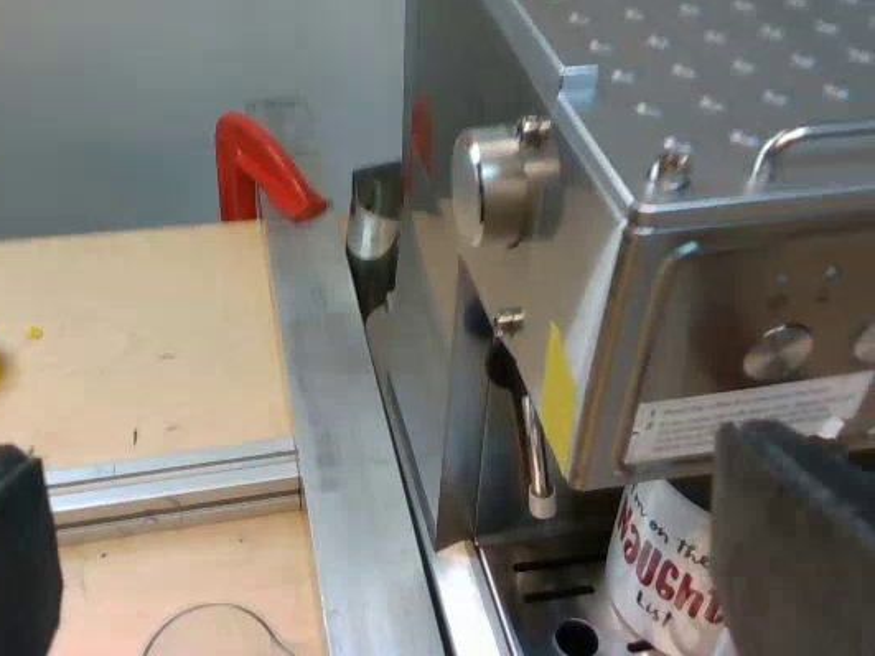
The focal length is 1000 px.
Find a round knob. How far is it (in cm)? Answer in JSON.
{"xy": [781, 351], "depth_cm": 26.9}
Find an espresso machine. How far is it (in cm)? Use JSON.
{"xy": [635, 177], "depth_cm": 24.2}
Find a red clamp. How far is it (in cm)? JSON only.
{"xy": [251, 157], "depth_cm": 68.6}
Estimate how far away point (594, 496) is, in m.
0.47
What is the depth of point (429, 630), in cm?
45.1
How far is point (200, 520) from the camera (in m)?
0.54
